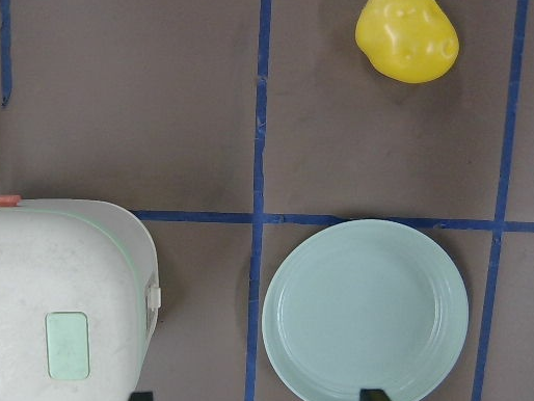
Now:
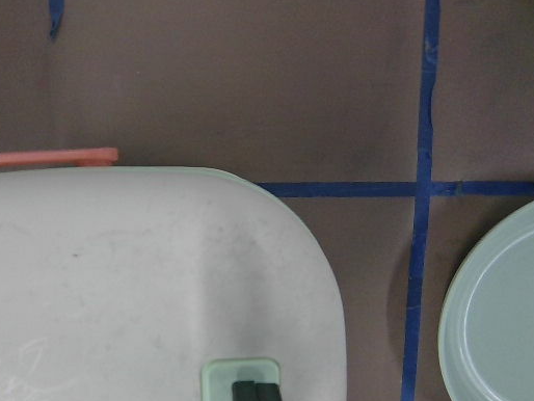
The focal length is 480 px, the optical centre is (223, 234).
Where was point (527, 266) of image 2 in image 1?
[328, 274]
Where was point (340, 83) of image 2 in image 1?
[199, 145]
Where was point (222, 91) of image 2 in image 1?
[119, 148]
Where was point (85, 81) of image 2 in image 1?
[25, 138]
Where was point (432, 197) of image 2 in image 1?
[264, 224]
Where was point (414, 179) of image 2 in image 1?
[251, 211]
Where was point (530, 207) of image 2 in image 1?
[323, 233]
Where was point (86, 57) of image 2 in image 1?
[26, 122]
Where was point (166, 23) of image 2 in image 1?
[81, 101]
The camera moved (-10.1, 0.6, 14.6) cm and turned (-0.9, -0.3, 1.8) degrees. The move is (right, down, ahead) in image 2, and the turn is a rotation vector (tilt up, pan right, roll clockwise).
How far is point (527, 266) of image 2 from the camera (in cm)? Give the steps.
Match in image 1: (328, 274)
Lens distortion: small
With the camera's turn undone = (328, 274) rotated by (0.9, 0.3, -1.8) degrees = (332, 263)
Parallax in x = 332 - 527 = -195 px
Pixels from centre = 332 - 223 = 109 px
Depth = (focal length * move right - pixels from centre * move ahead) / parallax = (480 * (-10.1) - 109 * 14.6) / (-195) = (-4848 - 1591.4) / (-195) = -6439.4 / (-195) = 33.0 cm
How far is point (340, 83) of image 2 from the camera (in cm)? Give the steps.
Match in image 1: (199, 145)
Lens distortion: small
With the camera's turn undone = (199, 145) rotated by (0.9, 0.3, -1.8) degrees = (199, 138)
Parallax in x = 199 - 340 = -141 px
Pixels from centre = 199 - 223 = -24 px
Depth = (focal length * move right - pixels from centre * move ahead) / parallax = (480 * (-10.1) - (-24) * 14.6) / (-141) = (-4848 - (-350.4)) / (-141) = -4497.6 / (-141) = 31.9 cm
